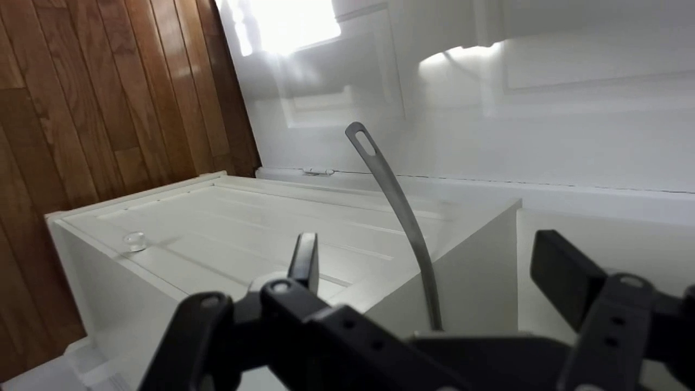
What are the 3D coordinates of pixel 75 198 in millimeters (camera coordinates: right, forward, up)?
(-616, 893, 0)

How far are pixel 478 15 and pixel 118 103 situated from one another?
0.817m

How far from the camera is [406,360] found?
0.078 meters

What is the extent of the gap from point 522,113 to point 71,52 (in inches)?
36.57

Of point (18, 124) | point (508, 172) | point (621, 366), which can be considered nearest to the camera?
point (621, 366)

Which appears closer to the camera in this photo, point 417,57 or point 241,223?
point 241,223

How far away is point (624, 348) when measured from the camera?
8.3 centimetres

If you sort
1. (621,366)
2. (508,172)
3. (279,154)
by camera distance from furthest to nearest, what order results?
(279,154)
(508,172)
(621,366)

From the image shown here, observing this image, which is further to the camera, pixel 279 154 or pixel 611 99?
pixel 279 154

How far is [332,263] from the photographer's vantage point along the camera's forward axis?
0.426 metres

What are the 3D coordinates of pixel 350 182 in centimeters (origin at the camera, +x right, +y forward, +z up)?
(0.0, 91.5, 3.6)

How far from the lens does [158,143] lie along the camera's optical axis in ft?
3.313

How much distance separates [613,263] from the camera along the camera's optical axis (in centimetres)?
43.8

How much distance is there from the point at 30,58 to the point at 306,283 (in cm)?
99.8

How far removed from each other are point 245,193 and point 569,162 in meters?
0.583

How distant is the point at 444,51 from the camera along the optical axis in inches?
26.02

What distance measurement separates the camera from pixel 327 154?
950 millimetres

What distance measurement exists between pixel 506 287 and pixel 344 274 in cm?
22.8

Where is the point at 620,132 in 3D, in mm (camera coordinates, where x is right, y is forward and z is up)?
(366, 541, 90)

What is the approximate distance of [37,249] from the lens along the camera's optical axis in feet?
2.785

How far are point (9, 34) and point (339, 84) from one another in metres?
0.662

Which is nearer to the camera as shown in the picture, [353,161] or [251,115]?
[353,161]

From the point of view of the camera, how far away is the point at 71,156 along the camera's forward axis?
883mm
